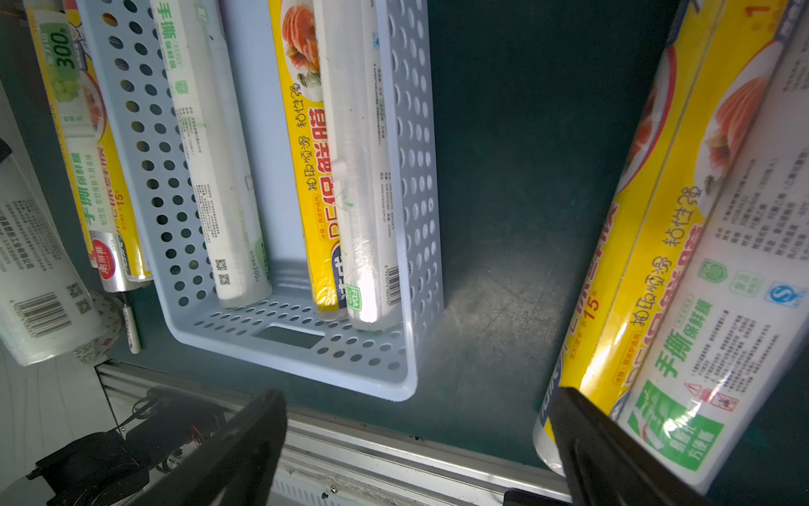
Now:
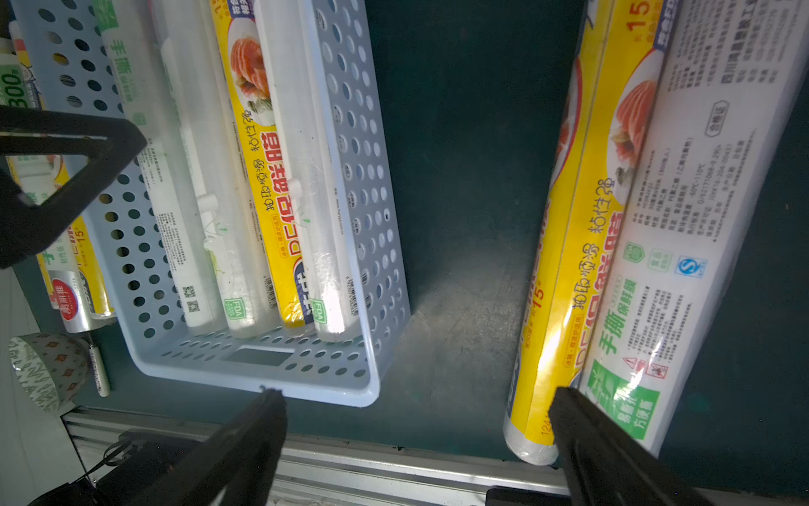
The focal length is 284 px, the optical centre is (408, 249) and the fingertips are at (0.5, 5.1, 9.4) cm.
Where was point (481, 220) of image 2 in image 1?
[530, 218]
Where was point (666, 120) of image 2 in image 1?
[776, 126]
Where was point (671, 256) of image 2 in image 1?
[761, 280]
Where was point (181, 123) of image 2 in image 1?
[224, 93]
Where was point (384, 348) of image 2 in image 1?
[420, 342]
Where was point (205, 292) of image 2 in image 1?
[236, 266]
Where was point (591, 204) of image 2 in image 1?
[670, 214]
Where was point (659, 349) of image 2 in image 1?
[730, 380]
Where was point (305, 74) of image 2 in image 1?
[360, 48]
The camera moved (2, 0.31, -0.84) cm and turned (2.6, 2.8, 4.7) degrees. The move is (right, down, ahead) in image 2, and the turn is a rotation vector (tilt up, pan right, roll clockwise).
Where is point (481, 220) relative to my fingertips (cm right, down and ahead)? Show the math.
In image 1: (530, 218)
Lens distortion: small
With the camera's turn undone = (530, 218) rotated by (-2.6, -2.8, -4.7) degrees = (511, 222)
Shift in x = 511 - 481 = 30 px
Pixels from centre = 511 - 408 = 103 px
Depth = (focal length · move right - pixels from centre · move ahead) / shift = (284 · 2 - 103 · (-0.84)) / 30 = (568 - (-86.52)) / 30 = 654.52 / 30 = 21.8 cm
Right of the camera = (x - centre x) · depth / focal length = (481 - 408) · 21.8 / 284 = 5.6 cm
Down from the camera = (y - centre y) · depth / focal length = (220 - 249) · 21.8 / 284 = -2.2 cm
Offset = (right, down, depth) - fingertips = (5.6, -2.2, 21.8) - (0.5, 5.1, 9.4) = (5.1, -7.3, 12.4) cm
Between the fingers? no
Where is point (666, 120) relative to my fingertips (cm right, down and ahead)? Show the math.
In image 1: (776, 126)
Lens distortion: small
With the camera's turn undone = (776, 126) rotated by (-2.6, -2.8, -4.7) degrees = (725, 121)
Shift in x = 725 - 666 = 59 px
Pixels from centre = 725 - 408 = 317 px
Depth = (focal length · move right - pixels from centre · move ahead) / shift = (284 · 2 - 317 · (-0.84)) / 59 = (568 - (-266.28)) / 59 = 834.28 / 59 = 14.1 cm
Right of the camera ≈ 12.9 cm
Down from the camera ≈ -6.0 cm
Offset = (right, down, depth) - fingertips = (12.9, -6.0, 14.1) - (0.5, 5.1, 9.4) = (12.4, -11.1, 4.7) cm
Between the fingers? no
